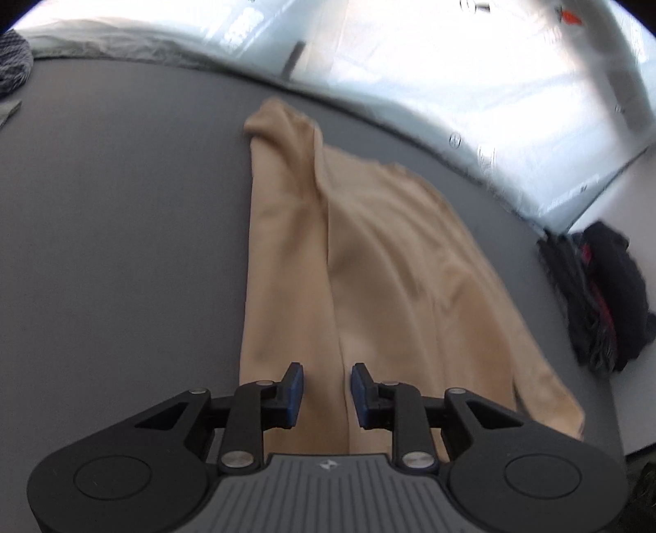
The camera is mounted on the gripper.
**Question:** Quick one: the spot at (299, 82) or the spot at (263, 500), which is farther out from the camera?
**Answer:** the spot at (299, 82)

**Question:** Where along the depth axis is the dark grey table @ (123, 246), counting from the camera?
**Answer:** 16.5 cm

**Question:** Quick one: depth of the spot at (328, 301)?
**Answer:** 19.0 cm

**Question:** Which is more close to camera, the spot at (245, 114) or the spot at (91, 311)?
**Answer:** the spot at (91, 311)

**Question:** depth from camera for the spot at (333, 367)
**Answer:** 16.9 cm

